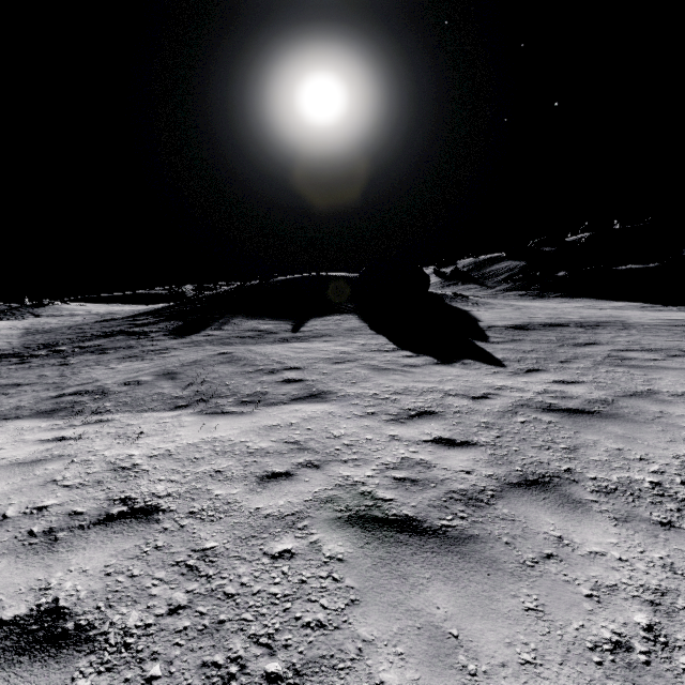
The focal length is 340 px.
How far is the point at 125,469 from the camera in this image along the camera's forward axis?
12.6 ft

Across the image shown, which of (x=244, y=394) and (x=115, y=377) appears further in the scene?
(x=115, y=377)

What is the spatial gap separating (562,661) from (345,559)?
139cm

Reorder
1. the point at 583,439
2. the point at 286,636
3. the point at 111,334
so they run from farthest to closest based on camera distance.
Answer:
the point at 111,334
the point at 583,439
the point at 286,636

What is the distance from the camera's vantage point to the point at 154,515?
120 inches

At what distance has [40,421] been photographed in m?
6.80

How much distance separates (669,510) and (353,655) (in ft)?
10.6

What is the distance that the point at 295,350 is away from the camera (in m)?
11.3

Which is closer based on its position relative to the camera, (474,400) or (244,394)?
(474,400)

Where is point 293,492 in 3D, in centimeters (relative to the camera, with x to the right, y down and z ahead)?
(-49, 150, 342)

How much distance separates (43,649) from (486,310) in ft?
70.0

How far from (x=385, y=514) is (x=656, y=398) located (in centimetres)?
583

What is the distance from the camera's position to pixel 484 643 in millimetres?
1998

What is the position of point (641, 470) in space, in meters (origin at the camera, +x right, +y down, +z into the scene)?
(3.34, 1.43, 3.83)

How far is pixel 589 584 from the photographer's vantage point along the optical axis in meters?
2.39

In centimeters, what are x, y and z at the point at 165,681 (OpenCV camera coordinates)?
(-93, 177, 179)

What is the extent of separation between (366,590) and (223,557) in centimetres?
110

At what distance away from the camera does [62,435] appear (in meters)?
5.49

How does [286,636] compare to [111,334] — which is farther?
[111,334]

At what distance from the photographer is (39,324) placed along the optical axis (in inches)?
1100

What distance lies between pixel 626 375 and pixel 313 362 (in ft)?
23.8

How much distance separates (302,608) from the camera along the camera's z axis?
7.22 feet

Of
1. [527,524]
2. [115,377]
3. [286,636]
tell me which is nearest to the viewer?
[286,636]
